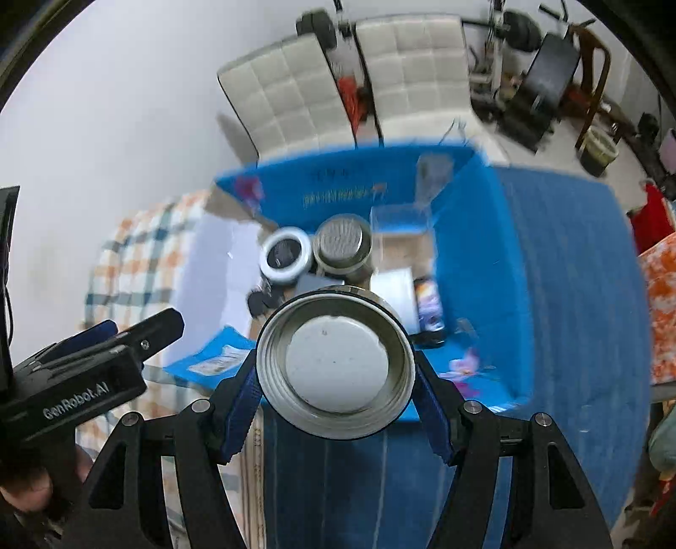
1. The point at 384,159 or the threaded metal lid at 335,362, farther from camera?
The point at 384,159, I'd say.
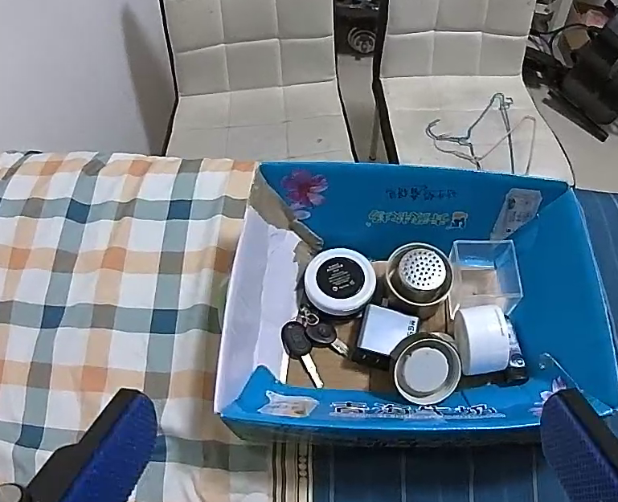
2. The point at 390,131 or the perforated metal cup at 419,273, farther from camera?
The point at 390,131, I'd say.
